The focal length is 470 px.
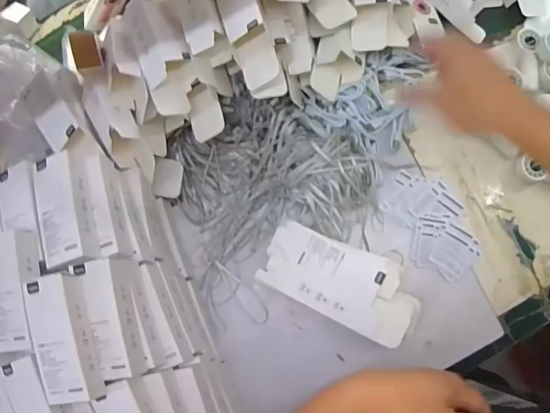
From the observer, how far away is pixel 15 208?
1.576 ft

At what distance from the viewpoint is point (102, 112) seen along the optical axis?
0.565 m

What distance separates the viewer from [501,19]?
68.4cm

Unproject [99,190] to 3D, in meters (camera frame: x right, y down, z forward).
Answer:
(-0.205, -0.015, 0.511)

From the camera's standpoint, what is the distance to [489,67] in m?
0.378

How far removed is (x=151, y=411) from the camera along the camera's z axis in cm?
44.0

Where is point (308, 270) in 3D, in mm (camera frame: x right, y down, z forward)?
(42, 82, 595)

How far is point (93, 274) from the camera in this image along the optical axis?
1.470 ft

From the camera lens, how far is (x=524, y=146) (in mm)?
349

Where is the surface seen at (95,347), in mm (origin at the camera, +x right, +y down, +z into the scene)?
(-188, 140, 432)

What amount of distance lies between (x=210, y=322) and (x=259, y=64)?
0.365 meters

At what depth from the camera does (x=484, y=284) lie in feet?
1.993

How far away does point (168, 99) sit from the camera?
0.569m
